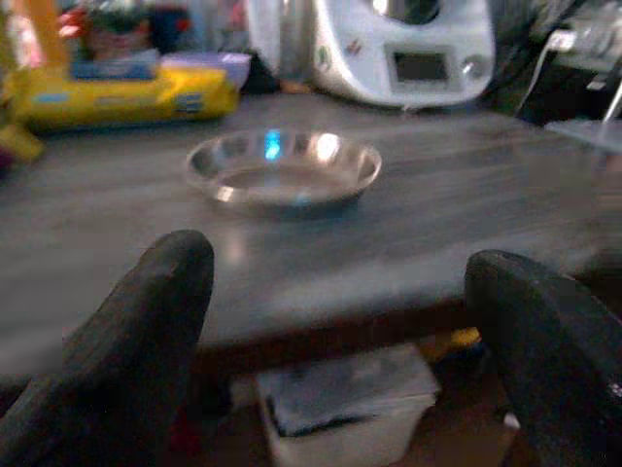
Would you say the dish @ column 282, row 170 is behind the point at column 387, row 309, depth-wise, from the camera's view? yep
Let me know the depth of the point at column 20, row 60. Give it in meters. about 0.583 meters
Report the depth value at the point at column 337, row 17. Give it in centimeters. about 57.6 centimeters
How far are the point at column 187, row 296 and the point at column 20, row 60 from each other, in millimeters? about 703 millimeters
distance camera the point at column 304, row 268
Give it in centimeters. about 23.5 centimeters
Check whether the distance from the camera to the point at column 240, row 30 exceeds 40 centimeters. yep
